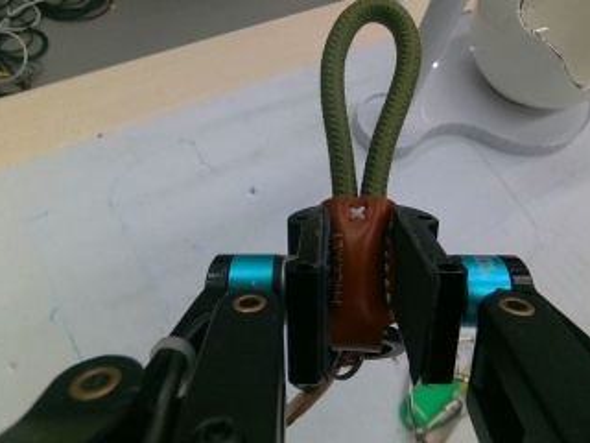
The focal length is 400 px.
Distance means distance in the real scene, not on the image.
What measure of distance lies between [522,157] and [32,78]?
1.184m

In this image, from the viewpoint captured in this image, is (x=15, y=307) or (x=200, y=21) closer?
(x=15, y=307)

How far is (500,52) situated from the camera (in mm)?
304

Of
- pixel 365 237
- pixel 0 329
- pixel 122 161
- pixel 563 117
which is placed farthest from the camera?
pixel 563 117

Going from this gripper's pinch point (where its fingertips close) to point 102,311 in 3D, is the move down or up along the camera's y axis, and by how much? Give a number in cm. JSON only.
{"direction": "down", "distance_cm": 5.0}

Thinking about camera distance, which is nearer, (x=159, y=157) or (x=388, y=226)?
(x=388, y=226)

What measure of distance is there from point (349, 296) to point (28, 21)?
141.2 cm

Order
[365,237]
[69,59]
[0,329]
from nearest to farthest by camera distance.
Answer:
1. [365,237]
2. [0,329]
3. [69,59]

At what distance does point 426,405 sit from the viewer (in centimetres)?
24.8

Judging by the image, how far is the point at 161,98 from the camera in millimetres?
350

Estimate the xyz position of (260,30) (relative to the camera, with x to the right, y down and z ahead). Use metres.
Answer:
(-0.033, -0.190, 0.398)

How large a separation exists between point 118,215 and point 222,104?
0.398 feet

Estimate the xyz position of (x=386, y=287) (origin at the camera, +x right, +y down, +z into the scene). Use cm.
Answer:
(2.2, 1.6, 9.5)

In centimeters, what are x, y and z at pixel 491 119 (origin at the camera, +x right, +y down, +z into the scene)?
(17.3, -9.0, 33.9)

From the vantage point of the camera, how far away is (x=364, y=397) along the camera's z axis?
0.818ft

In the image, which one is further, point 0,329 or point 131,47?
point 131,47

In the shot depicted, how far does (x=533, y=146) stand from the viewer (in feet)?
1.096

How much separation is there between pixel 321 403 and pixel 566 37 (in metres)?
0.374

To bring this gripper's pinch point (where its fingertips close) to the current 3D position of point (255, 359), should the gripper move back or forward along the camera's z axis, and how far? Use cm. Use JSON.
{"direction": "back", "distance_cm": 5.4}

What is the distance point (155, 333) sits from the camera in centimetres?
25.3

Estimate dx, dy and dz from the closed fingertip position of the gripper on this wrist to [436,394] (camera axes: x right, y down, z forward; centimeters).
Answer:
(7.3, 10.5, 13.9)

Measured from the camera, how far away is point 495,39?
0.995 ft

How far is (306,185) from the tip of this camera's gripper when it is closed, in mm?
200

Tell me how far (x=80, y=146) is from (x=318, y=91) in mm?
194

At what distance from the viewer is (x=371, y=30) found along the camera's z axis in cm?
41.0

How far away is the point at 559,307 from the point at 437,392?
0.401 feet

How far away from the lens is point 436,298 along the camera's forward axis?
0.236 ft
